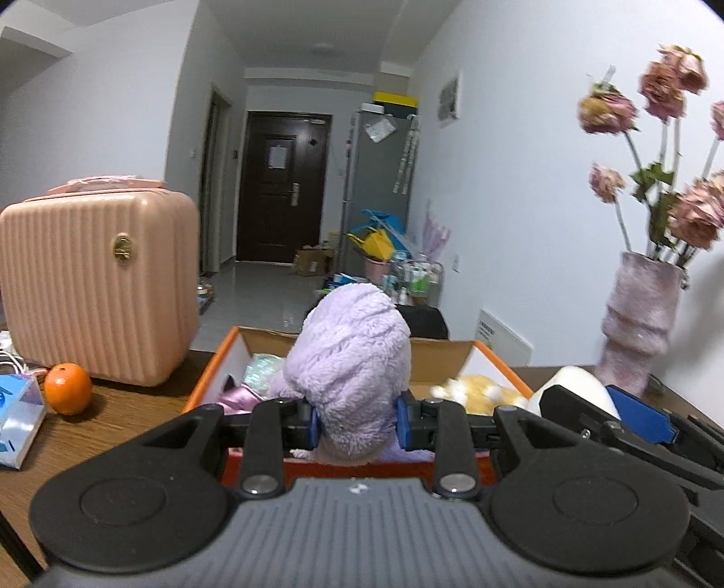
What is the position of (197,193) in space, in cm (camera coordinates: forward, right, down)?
(294.5, -160.3, -107.5)

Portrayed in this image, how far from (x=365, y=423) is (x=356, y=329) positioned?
0.034 metres

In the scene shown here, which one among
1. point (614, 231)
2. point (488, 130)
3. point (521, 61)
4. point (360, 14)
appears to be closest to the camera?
point (614, 231)

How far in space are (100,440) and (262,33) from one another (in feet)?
12.408

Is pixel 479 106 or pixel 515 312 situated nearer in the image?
pixel 515 312

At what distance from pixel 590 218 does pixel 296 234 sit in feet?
13.553

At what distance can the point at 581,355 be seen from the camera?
79.7 cm

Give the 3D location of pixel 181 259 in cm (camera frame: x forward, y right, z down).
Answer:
(35.8, -21.1, -5.1)

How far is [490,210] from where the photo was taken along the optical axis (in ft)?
4.624

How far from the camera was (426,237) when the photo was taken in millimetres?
2326

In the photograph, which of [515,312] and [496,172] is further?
[496,172]

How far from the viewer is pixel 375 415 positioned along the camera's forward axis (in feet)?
0.380

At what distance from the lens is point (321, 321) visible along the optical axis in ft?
0.417

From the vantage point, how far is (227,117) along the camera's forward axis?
3290 millimetres

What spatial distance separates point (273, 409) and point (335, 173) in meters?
4.622

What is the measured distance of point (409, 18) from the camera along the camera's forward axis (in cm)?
198.6

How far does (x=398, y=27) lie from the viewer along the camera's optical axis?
217.7 cm

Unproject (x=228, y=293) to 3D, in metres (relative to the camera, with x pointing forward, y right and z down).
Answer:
(3.142, -1.285, -0.089)

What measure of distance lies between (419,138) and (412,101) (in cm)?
43.9

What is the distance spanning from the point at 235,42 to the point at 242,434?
409.8 cm

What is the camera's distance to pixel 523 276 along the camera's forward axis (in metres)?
1.136

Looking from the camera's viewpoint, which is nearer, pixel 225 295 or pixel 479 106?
pixel 479 106

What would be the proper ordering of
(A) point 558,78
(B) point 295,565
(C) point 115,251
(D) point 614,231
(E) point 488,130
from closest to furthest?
(B) point 295,565, (C) point 115,251, (D) point 614,231, (A) point 558,78, (E) point 488,130
